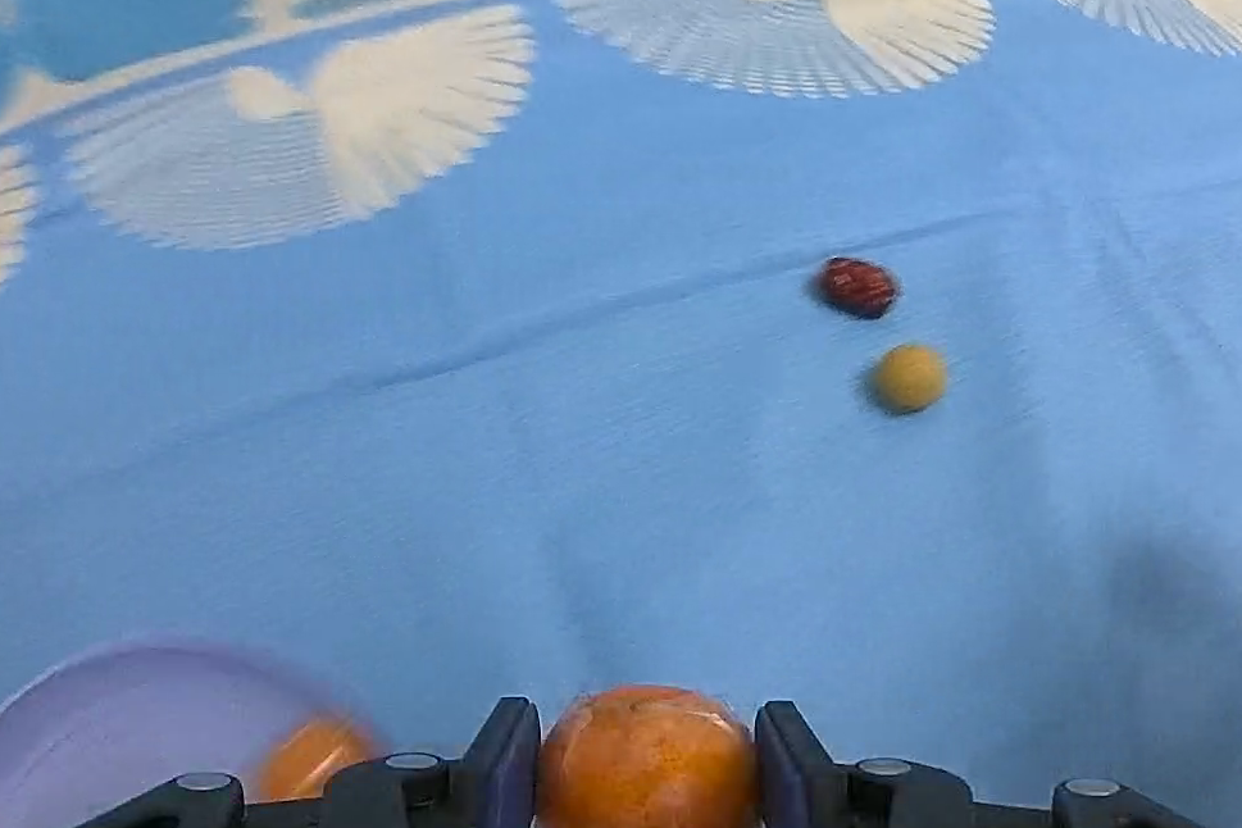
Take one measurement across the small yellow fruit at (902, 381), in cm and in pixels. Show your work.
Real size: about 3.3 cm
Endpoints: (871, 398), (945, 360)
Size in pixels = sqrt((945 - 871)^2 + (398 - 360)^2) = 83 px
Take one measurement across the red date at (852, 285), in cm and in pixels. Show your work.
Real size: about 3.6 cm
Endpoints: (815, 274), (896, 300)
Size in pixels = sqrt((896 - 815)^2 + (300 - 274)^2) = 85 px
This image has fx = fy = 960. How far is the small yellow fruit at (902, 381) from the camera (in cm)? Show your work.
Distance = focal length * real size / size in pixels = 960 * 3.3 / 83 = 38.2 cm
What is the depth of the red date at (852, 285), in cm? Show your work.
Distance = focal length * real size / size in pixels = 960 * 3.6 / 85 = 40.7 cm
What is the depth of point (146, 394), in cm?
37.7
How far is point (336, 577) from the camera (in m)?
0.327
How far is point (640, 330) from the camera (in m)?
0.387
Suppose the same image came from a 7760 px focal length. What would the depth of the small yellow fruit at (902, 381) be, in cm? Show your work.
Distance = focal length * real size / size in pixels = 7760 * 3.3 / 83 = 308.5 cm
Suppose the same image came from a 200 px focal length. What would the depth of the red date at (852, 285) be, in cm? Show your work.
Distance = focal length * real size / size in pixels = 200 * 3.6 / 85 = 8.5 cm
